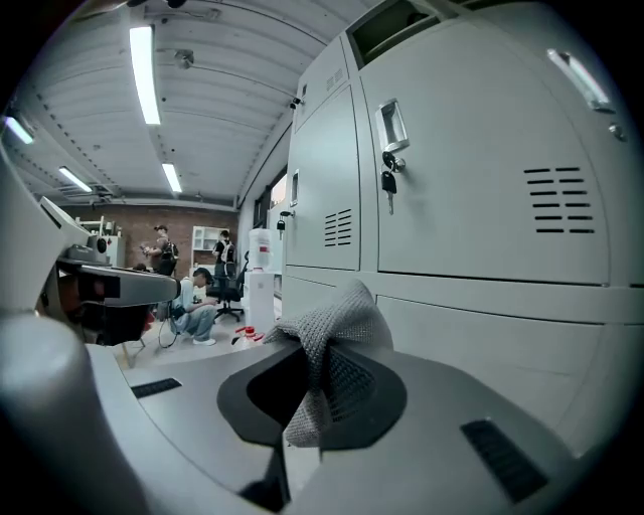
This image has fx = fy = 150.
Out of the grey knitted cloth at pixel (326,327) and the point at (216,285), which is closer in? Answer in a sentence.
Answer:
That's the grey knitted cloth at pixel (326,327).
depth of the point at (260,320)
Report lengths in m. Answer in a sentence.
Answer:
I'd say 1.6 m.
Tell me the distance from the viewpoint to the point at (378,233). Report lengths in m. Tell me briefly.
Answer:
0.2 m.
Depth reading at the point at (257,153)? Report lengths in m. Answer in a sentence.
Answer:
It's about 2.8 m away.
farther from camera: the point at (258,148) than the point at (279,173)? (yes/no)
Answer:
No.
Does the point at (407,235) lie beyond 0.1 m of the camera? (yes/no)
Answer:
Yes.
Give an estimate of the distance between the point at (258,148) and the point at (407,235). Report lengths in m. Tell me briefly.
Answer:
Around 3.5 m.
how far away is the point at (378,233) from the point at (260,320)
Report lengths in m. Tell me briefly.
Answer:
Roughly 1.8 m.
